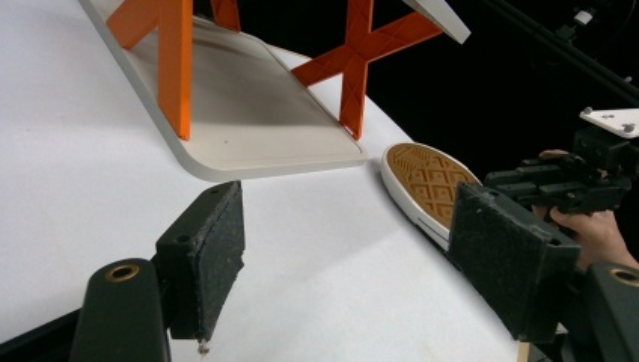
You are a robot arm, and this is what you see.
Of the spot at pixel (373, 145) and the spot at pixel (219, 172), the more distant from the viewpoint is the spot at pixel (373, 145).
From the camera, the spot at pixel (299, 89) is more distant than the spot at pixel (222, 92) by 11.9 cm.
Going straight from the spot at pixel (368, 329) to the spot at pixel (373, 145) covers 30.2 cm.
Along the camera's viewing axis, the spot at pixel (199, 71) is 31.2 cm out.
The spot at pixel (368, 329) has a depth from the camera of 21.1 cm.
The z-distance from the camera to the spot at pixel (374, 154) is 44.6 cm.
